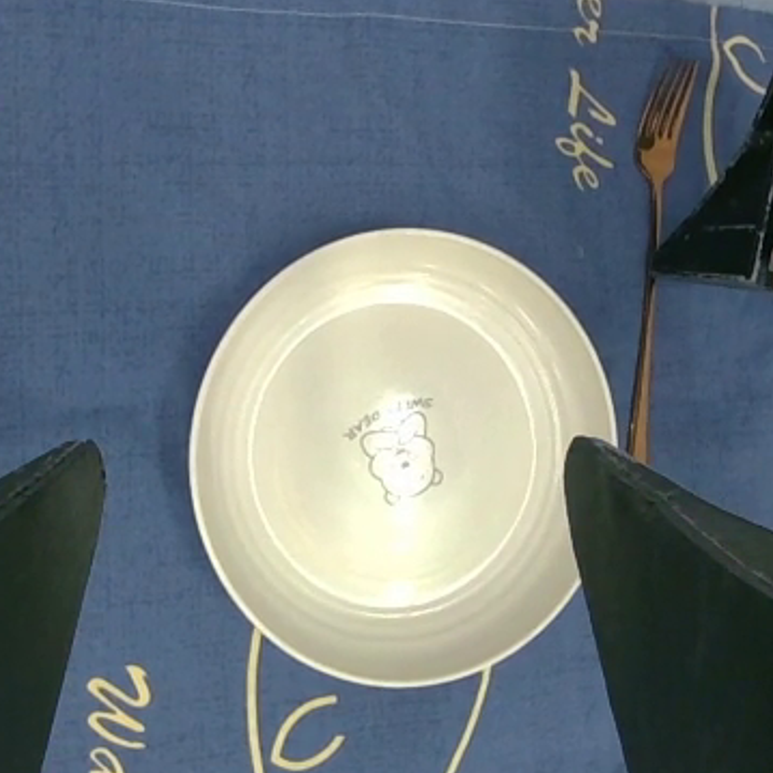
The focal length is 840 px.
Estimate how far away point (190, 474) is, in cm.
34.2
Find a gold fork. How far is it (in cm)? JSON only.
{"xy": [666, 110], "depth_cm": 42.9}
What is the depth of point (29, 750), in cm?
11.5
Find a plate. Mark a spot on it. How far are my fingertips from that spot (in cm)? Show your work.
Where the fingertips would meet: pixel (330, 463), depth: about 14.9 cm
Plate: pixel (392, 405), depth: about 38.6 cm
Ahead = object depth - fingertip depth = 38.6 - 14.9 = 23.7 cm
Right of the fingertips: about 3.0 cm
Down from the fingertips: about 0.4 cm
Total distance = sqrt(ahead^2 + right^2 + down^2) = sqrt(23.7^2 + 3.0^2 + 0.4^2) = 23.9 cm
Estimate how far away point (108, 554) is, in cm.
35.3
